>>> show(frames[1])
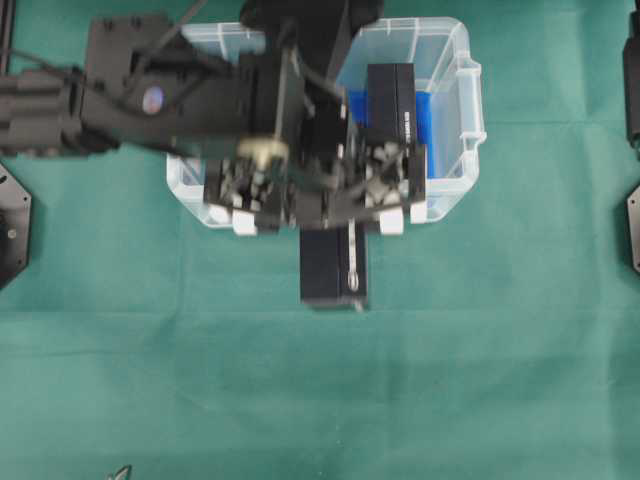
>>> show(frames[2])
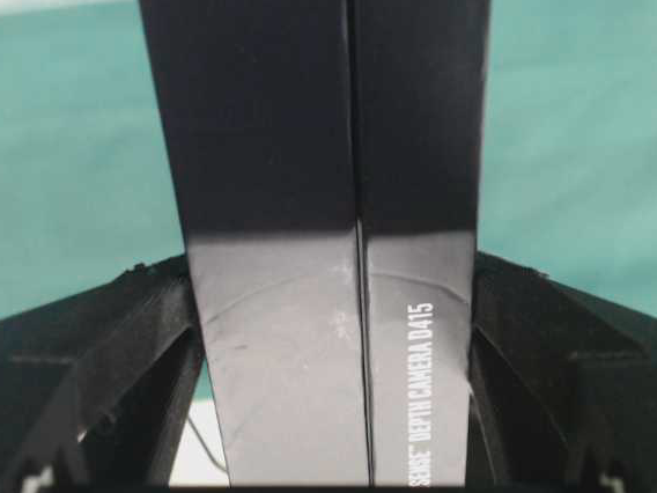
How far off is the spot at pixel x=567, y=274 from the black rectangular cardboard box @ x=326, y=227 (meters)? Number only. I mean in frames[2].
0.433
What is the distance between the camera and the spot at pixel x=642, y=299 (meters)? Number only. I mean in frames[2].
0.551
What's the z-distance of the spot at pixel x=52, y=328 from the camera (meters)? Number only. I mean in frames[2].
0.108
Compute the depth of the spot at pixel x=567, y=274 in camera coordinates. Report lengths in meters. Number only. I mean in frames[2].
0.524
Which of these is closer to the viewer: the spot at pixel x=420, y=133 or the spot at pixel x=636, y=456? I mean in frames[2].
spot at pixel x=636, y=456
